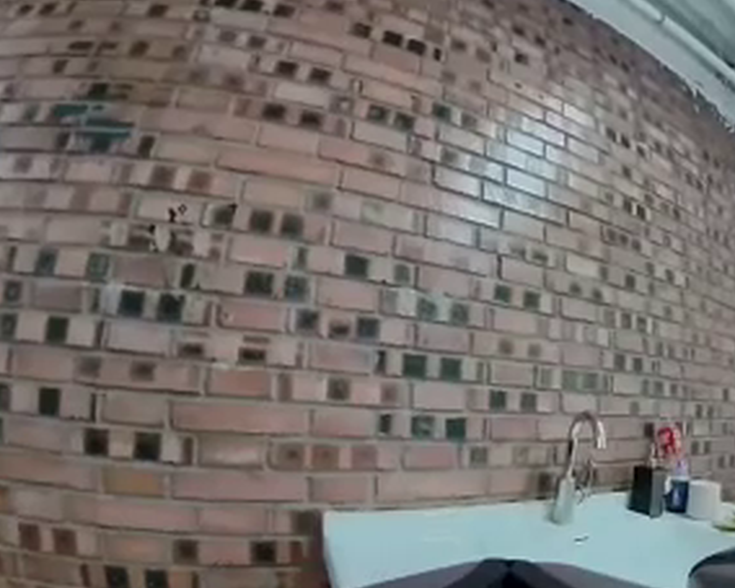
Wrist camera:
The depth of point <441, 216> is 857mm.
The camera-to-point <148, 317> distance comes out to 710mm.
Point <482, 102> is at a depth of 961mm.
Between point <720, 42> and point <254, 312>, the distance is 2550mm.
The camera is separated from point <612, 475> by 779mm.
